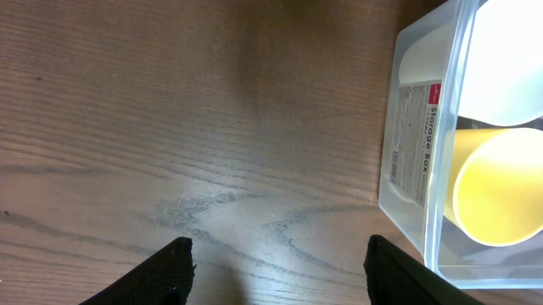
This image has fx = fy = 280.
Input: From the wrist camera view, how far is the yellow cup located at (x=495, y=191) from the fingertips (cm)? A rough figure will do. Number only.
Output: 19
